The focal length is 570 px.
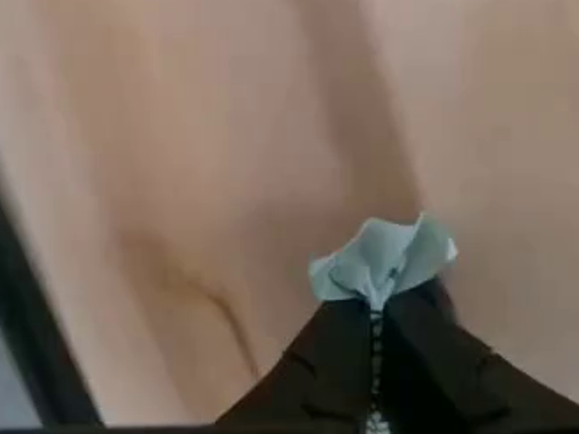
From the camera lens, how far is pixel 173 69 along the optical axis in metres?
0.115

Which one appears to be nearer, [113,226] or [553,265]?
[553,265]

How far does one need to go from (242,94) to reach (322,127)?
0.056ft

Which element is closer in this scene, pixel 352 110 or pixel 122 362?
pixel 352 110

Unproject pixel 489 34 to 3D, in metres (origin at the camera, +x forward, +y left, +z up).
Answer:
(0.089, -0.032, 0.029)

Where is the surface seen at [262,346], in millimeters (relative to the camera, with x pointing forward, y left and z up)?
(126, 6, -28)

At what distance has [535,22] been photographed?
8.6 cm

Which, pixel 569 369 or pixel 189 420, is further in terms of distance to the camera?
pixel 189 420

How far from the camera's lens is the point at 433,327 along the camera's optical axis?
3.27 inches

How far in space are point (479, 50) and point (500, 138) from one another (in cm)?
1.5

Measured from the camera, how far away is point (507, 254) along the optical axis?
0.098m

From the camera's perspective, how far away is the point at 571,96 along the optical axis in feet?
0.285

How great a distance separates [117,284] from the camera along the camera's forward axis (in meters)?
0.138

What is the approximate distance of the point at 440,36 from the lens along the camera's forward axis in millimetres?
92

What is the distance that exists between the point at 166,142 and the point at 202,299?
35mm

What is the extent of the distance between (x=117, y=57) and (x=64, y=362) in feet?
0.271

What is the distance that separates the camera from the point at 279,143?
0.361 ft

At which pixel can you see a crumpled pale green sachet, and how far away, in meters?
(383, 260), 0.101 meters
